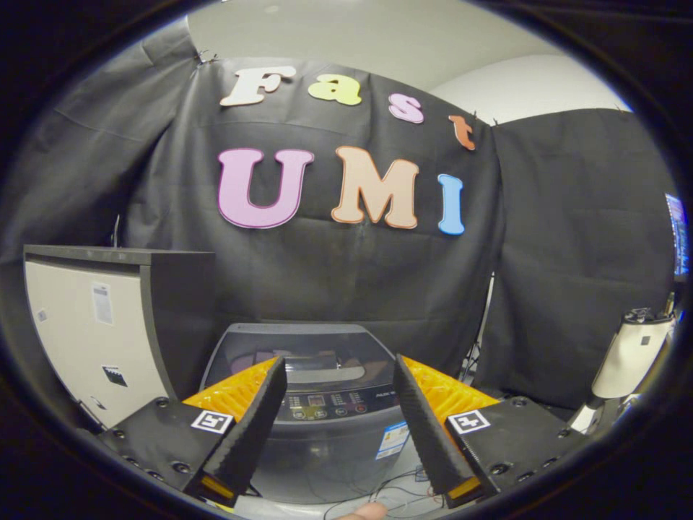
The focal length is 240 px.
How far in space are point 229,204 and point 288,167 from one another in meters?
0.194

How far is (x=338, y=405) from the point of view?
307 millimetres

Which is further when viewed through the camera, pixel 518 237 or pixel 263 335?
pixel 518 237

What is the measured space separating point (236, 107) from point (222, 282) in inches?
24.65

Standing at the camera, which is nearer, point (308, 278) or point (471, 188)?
point (308, 278)

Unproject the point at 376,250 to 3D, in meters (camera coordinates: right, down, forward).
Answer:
(0.085, -0.030, 0.670)

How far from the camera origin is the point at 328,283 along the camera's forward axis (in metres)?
0.635

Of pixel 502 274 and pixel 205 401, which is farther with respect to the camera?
pixel 502 274

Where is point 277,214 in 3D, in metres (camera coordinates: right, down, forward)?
(-0.177, -0.134, 0.583)

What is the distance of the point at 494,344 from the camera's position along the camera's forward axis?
2.974 feet

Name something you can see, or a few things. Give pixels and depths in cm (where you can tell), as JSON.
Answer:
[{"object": "pale cabinet", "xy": [96, 325]}, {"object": "grey top-loading washing machine", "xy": [313, 404], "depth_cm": 30.4}, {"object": "dark tinted lid", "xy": [296, 347], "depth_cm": 46.7}]

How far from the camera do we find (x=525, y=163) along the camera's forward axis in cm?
77.2

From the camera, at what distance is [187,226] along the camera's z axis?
0.524 m

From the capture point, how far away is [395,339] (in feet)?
2.326

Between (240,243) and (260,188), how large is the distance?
17.4cm

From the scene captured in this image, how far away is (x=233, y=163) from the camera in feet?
1.784

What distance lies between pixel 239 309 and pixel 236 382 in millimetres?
542

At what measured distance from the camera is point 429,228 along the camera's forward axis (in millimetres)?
742
